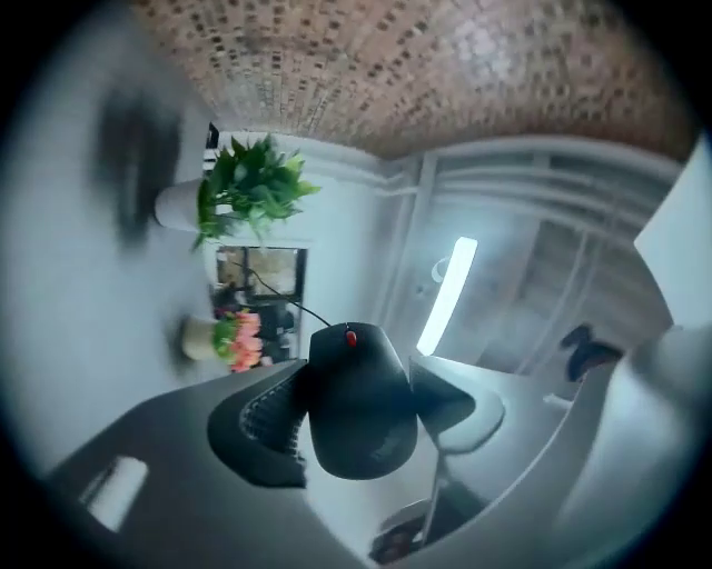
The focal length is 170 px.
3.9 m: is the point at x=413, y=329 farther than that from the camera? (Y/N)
N

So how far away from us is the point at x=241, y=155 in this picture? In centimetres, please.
Around 19.5 cm.

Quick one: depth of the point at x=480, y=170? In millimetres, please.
Close to 1203 mm.

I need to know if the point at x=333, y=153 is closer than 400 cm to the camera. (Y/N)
Y

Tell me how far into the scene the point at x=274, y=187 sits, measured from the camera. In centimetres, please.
I'd say 23.1 cm.

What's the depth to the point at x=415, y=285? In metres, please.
It's roughly 2.637 m from the lens.

